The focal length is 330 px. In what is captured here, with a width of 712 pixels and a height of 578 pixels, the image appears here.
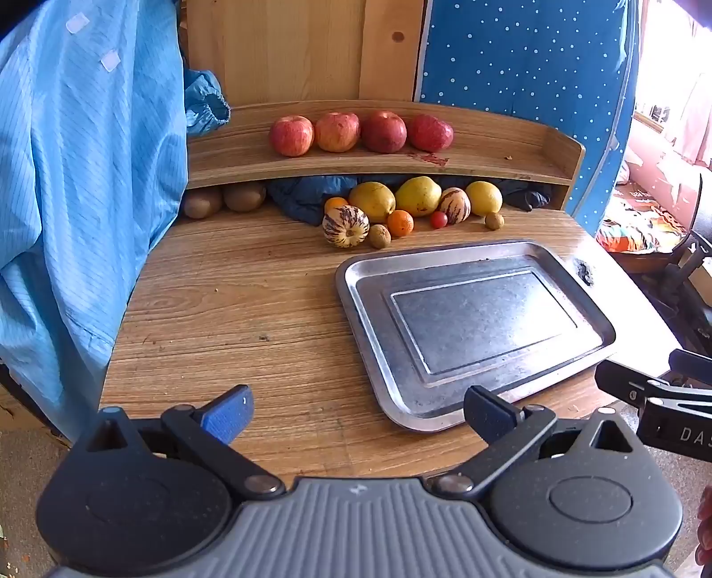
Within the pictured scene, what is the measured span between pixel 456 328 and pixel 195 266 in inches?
11.56

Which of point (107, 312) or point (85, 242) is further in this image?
point (107, 312)

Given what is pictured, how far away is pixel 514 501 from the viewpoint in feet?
0.17

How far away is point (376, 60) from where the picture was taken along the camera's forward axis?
15.45 inches

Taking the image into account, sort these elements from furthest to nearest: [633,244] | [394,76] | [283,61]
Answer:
[633,244]
[394,76]
[283,61]

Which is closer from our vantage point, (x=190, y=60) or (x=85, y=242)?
(x=85, y=242)

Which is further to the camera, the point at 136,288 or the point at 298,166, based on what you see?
the point at 298,166

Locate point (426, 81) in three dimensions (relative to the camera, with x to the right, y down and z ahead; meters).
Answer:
(0.109, -0.362, 0.428)

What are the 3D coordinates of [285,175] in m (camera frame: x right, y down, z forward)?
(-0.095, -0.171, 0.394)

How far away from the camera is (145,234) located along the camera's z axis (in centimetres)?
33.0

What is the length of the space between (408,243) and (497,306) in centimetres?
13.6

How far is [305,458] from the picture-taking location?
0.21m

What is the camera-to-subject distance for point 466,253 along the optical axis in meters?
0.38

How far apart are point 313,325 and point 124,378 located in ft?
0.61

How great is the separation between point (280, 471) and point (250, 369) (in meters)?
0.09

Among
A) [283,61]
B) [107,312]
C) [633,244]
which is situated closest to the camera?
[107,312]

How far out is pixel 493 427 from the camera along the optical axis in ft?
0.34

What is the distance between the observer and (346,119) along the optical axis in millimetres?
393

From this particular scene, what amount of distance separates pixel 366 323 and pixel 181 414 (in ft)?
0.73

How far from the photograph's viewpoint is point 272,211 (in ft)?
1.42

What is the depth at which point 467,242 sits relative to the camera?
38.5 centimetres

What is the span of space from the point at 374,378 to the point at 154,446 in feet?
0.61

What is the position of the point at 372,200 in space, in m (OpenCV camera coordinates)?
(0.017, -0.132, 0.391)
